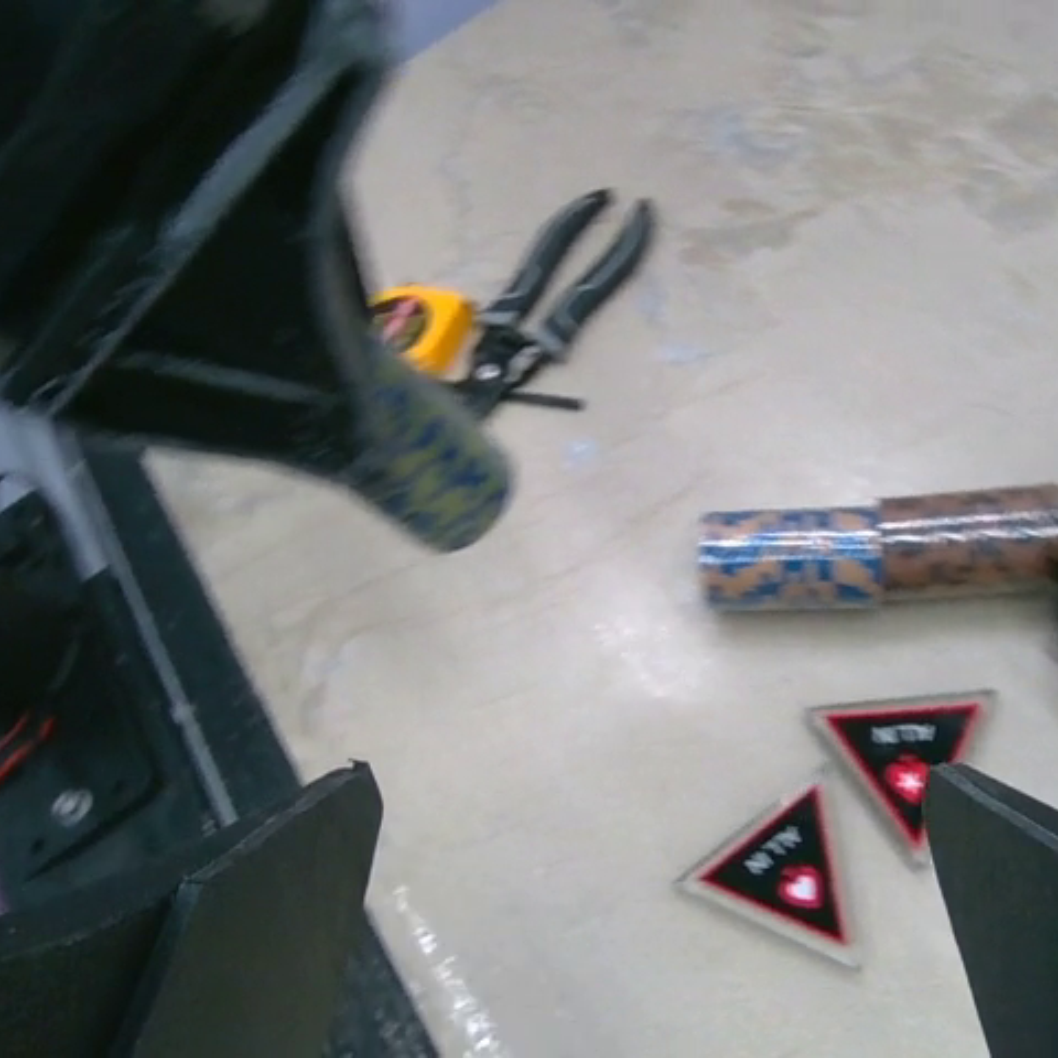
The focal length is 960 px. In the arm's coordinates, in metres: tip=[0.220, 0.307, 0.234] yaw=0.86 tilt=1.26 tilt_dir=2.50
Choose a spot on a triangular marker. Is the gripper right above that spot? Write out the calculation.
Triangular marker: pixel (768, 880)
Spot straight below the gripper: (789, 949)
Gap right in the image ≈ -0.005 m
Gap up in the image ≈ 0.023 m
Image right, in the arm's axes = (cos(yaw), sin(yaw)) = (cos(0.86), sin(0.86)) = (0.652, 0.758)
Image up, in the arm's axes = (-sin(yaw), cos(yaw)) = (-0.758, 0.652)
Move = gap right × image right + gap up × image up = -0.005 × (0.652, 0.758) + 0.023 × (-0.758, 0.652) = (-0.021, 0.011) m
New position = tip + move = (0.220, 0.307) + (-0.021, 0.011) = (0.199, 0.318) m
Length of the move = √((-0.021)² + 0.011²) = 0.024 m
Lined up (within 0.02 m)? 0.024 ≥ 0.02, so no
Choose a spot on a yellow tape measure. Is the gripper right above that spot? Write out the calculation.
Yellow tape measure: pixel (424, 314)
Spot straight below the gripper: (789, 949)
Gap right in the image ≈ -0.160 m
Gap up in the image ≈ 0.302 m
Image right, in the arm's axes = (cos(yaw), sin(yaw)) = (cos(0.86), sin(0.86)) = (0.652, 0.758)
Image up, in the arm's axes = (-sin(yaw), cos(yaw)) = (-0.758, 0.652)
Move = gap right × image right + gap up × image up = -0.160 × (0.652, 0.758) + 0.302 × (-0.758, 0.652) = (-0.333, 0.076) m
New position = tip + move = (0.220, 0.307) + (-0.333, 0.076) = (-0.113, 0.383) m
Length of the move = √((-0.333)² + 0.076²) = 0.342 m
Lined up (within 0.02 m)? 0.342 ≥ 0.02, so no
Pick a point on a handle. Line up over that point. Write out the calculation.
Handle: pixel (501, 314)
Spot straight below the gripper: (789, 949)
Gap right in the image ≈ -0.121 m
Gap up in the image ≈ 0.302 m
Image right, in the arm's axes = (cos(yaw), sin(yaw)) = (cos(0.86), sin(0.86)) = (0.652, 0.758)
Image up, in the arm's axes = (-sin(yaw), cos(yaw)) = (-0.758, 0.652)
Move = gap right × image right + gap up × image up = -0.121 × (0.652, 0.758) + 0.302 × (-0.758, 0.652) = (-0.308, 0.105) m
New position = tip + move = (0.220, 0.307) + (-0.308, 0.105) = (-0.088, 0.412) m
Length of the move = √((-0.308)² + 0.105²) = 0.325 m
Already lined up (within 0.02 m)? 0.325 ≥ 0.02, so no
